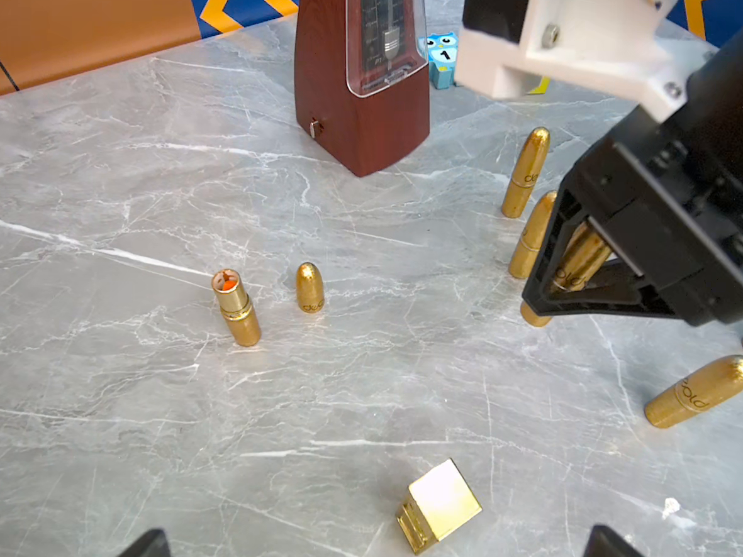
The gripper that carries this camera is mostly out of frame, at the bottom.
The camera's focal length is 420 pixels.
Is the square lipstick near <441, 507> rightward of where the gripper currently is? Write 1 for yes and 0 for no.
1
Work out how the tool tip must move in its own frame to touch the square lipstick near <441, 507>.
right by 2.5 cm, down by 5.8 cm, forward by 5.8 cm
